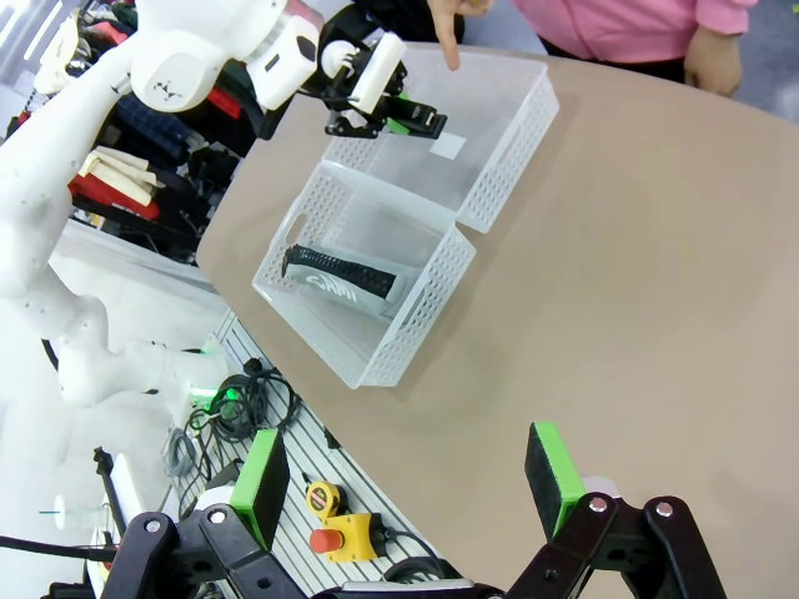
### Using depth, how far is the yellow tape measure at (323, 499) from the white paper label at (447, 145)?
~22.7 in.

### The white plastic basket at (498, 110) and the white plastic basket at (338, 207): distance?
~11.2 in.

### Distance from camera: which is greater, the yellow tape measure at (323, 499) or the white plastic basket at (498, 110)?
The yellow tape measure.

